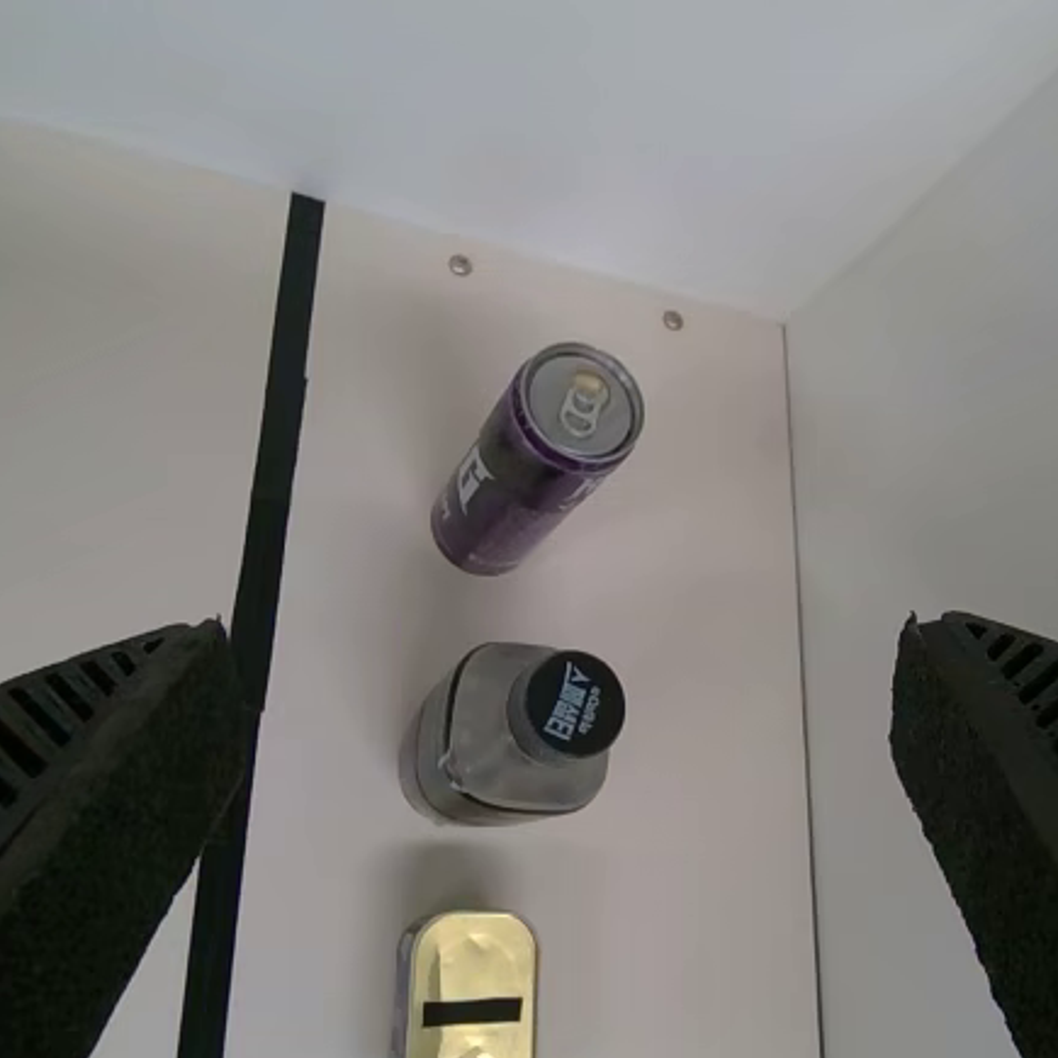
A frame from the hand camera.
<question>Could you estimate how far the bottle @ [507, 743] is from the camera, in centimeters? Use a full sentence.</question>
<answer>The bottle @ [507, 743] lies at roughly 35.0 centimeters from the camera.</answer>
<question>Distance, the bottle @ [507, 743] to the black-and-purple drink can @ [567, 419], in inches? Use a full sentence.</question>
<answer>The straight-line distance between the bottle @ [507, 743] and the black-and-purple drink can @ [567, 419] is 5.2 inches.</answer>
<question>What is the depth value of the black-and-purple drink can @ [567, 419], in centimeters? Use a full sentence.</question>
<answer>The camera sees the black-and-purple drink can @ [567, 419] at a depth of 38.9 centimeters.</answer>
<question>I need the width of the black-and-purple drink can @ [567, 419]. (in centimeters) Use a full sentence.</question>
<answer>A grasp on the black-and-purple drink can @ [567, 419] requires a jaw opening of about 5.3 centimeters.</answer>
